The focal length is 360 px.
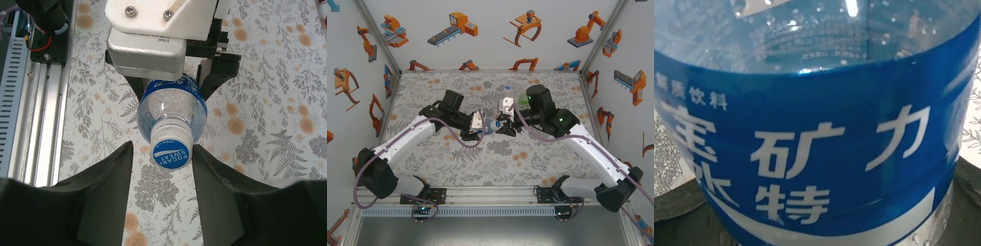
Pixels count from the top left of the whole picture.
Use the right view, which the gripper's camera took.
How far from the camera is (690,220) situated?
2.91 inches

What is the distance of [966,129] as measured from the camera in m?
0.296

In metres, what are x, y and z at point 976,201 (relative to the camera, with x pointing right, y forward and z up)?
(0.036, 0.080, -0.018)

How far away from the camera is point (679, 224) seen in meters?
0.069

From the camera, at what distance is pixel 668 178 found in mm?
372

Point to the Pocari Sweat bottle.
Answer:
(806, 124)

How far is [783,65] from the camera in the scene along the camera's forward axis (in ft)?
0.364

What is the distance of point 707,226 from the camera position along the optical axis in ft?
0.271

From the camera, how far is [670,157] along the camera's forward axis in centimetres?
37.2

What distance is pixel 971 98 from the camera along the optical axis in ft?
0.964
